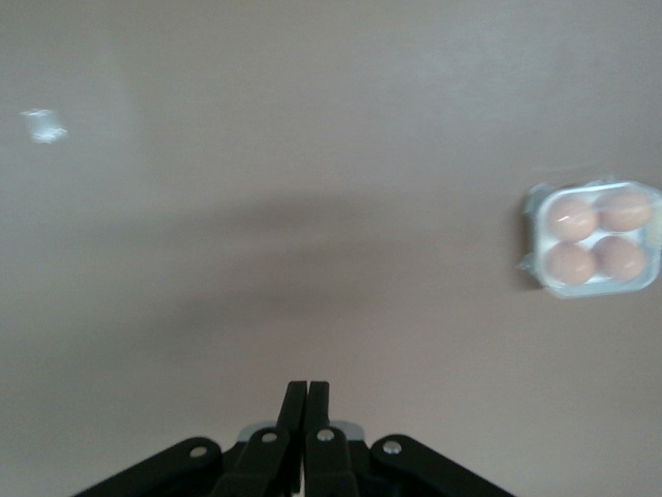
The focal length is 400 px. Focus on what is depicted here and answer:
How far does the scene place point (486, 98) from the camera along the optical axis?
385 mm

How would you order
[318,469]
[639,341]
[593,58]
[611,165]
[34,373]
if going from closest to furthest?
[318,469] < [593,58] < [611,165] < [639,341] < [34,373]

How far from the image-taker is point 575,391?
0.46 meters

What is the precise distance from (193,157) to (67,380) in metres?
0.32

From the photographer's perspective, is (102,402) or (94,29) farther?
(102,402)

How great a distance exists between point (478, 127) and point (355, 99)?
0.406 ft

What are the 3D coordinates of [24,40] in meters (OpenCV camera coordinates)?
(-0.300, -0.205, 0.387)

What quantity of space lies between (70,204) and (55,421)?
0.28m

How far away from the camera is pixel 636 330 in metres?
0.44

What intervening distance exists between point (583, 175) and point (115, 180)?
48.2cm

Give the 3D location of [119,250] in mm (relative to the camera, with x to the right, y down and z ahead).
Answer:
(-237, -3, 439)

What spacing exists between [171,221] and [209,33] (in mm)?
190

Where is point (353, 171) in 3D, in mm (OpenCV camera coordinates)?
(19, -83, 408)

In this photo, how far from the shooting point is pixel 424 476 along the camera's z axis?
0.317 feet

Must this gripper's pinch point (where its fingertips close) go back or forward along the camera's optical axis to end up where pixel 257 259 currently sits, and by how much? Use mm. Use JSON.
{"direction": "forward", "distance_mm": 272}

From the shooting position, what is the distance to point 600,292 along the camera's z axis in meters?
0.40

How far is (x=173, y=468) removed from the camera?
0.335 ft

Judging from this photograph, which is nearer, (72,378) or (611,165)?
(611,165)

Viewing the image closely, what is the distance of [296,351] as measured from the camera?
1.519 feet

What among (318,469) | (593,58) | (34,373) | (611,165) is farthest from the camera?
(34,373)

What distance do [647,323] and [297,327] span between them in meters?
0.39

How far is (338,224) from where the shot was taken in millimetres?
423

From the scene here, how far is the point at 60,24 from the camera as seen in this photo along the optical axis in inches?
15.02

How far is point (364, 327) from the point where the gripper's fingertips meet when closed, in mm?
292

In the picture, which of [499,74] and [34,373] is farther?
[34,373]

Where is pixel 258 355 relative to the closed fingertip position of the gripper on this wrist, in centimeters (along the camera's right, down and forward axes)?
(-7.8, 5.7, 30.2)

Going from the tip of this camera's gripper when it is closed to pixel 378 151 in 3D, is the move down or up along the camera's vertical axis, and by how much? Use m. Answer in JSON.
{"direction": "up", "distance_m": 0.164}
